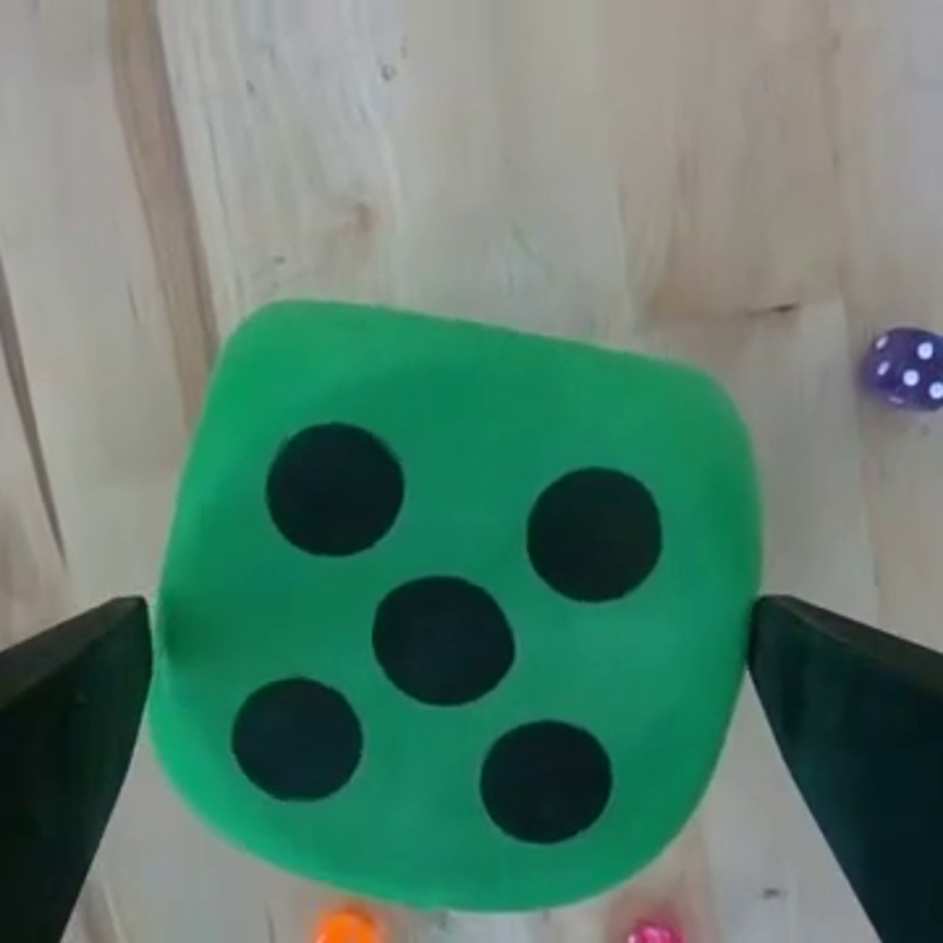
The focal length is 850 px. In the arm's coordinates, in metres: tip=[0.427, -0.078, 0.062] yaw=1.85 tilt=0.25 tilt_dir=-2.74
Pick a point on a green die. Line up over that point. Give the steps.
Green die: pixel (451, 616)
Where the gripper would land: (457, 626)
Error right in the image ~ -0.001 m
Error up in the image ~ 0.001 m
Image right, in the arm's axes = (cos(yaw), sin(yaw)) = (cos(1.85), sin(1.85)) = (-0.276, 0.961)
Image up, in the arm's axes = (-sin(yaw), cos(yaw)) = (-0.961, -0.276)
Move = error right * image right + error up * image up = -0.001 * (-0.276, 0.961) + 0.001 * (-0.961, -0.276) = (-0.001, -0.001) m
Target = tip + move = (0.427, -0.078) + (-0.001, -0.001) = (0.426, -0.079) m
Distance to move = sqrt((-0.001)**2 + (-0.001)**2) = 0.001 m
Lined up before moving (within 0.02 m)? 0.001 < 0.02, so yes
